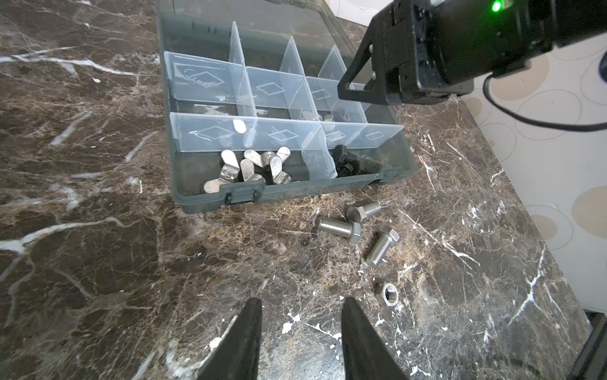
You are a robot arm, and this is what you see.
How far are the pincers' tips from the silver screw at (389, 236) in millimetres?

Roughly 206 millimetres.

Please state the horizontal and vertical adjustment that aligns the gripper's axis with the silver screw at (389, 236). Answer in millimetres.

The sideways and vertical offset from the gripper's axis to the silver screw at (389, 236) is 111 millimetres to the right and 84 millimetres down.

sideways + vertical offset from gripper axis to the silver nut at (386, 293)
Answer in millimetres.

The in-plane displacement from the gripper axis to the silver nut at (386, 293) amounts to 103 millimetres to the right and 133 millimetres down.

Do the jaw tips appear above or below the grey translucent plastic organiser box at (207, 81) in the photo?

In the photo, the jaw tips are below the grey translucent plastic organiser box at (207, 81).

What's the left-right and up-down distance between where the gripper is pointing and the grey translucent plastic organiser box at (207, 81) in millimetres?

Roughly 100 millimetres to the left and 81 millimetres up.

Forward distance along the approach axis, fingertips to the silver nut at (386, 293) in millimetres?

Estimated 113 millimetres.

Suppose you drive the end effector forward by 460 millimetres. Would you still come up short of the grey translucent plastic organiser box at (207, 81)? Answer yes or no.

no

